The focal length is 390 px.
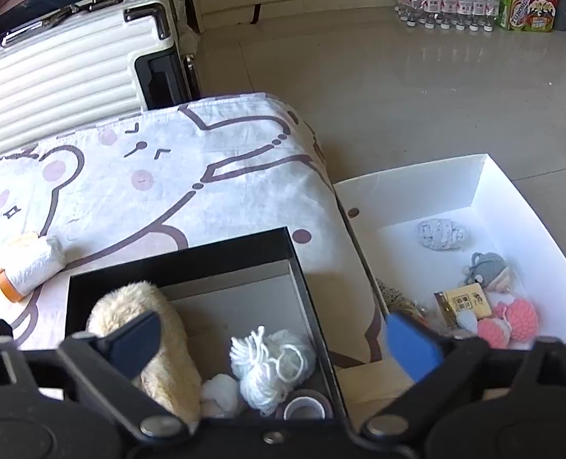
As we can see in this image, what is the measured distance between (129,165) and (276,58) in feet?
2.362

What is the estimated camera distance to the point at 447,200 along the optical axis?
589 millimetres

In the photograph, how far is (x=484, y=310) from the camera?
0.472m

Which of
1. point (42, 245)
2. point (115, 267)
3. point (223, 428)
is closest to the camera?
point (223, 428)

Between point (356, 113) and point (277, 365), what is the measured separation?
69.5 centimetres

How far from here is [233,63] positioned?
3.506ft

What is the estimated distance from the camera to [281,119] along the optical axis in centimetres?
54.4

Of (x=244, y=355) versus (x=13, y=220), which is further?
(x=13, y=220)

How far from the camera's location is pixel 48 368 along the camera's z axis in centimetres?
7.3

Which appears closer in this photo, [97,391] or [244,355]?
[97,391]

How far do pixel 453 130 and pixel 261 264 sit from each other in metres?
0.630

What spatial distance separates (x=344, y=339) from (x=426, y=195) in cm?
33.4

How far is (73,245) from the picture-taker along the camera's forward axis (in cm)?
41.9

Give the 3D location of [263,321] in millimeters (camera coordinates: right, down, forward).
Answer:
(-18, 83, 339)

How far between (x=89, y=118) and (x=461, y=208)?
64.3 cm

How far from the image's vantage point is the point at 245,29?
1236mm

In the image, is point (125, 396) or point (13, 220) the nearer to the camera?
point (125, 396)

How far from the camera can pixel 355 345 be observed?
1.072 feet

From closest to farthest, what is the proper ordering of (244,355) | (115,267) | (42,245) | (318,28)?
(244,355), (115,267), (42,245), (318,28)

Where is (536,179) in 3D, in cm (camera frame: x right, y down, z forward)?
(51.6, -9.9, 65.9)

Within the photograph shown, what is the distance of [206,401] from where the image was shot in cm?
25.7

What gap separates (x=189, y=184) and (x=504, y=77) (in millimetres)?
979

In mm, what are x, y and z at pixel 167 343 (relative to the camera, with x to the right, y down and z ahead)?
(-84, 84, 266)
